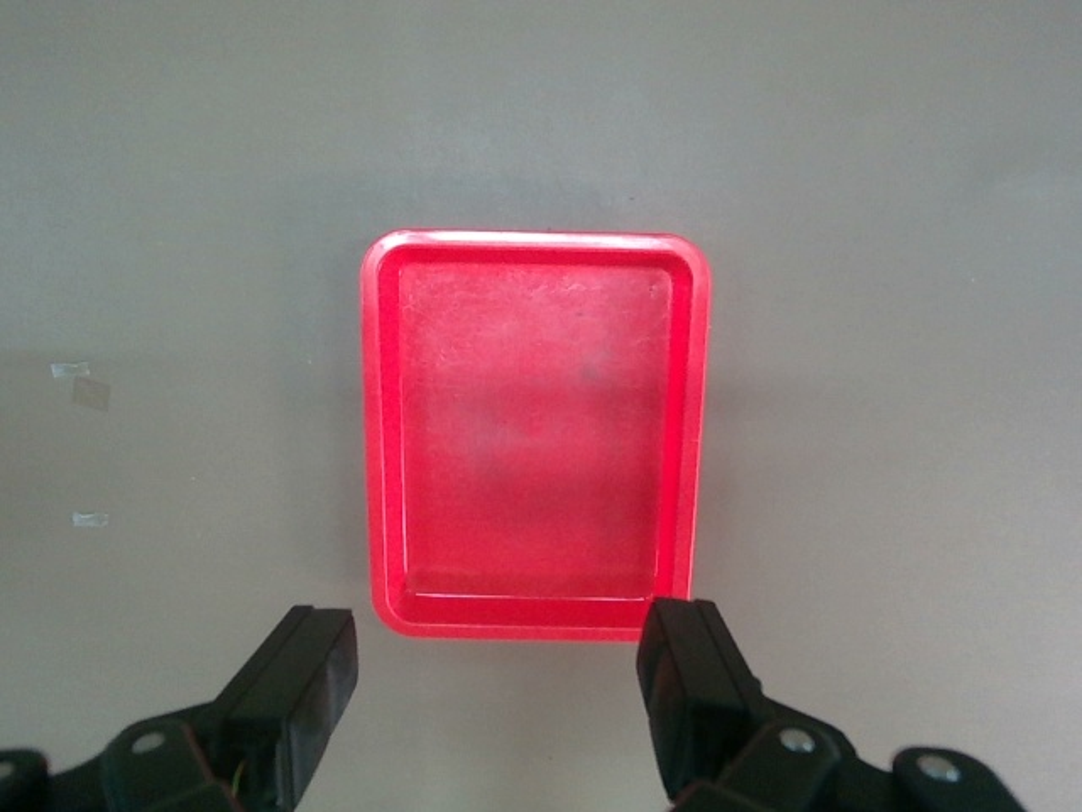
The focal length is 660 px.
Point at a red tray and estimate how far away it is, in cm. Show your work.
Location: (535, 362)
Opposite edges: (528, 639), (536, 235)
Size in pixels = √((536 - 528)² + (639 - 235)²) = 404 px
True size ≈ 33.1 cm
Depth = focal length · true size / size in pixels = 660 · 33.1 / 404 = 54.1 cm
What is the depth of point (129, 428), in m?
0.549
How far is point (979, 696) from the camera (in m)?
0.588
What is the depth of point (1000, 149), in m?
0.497
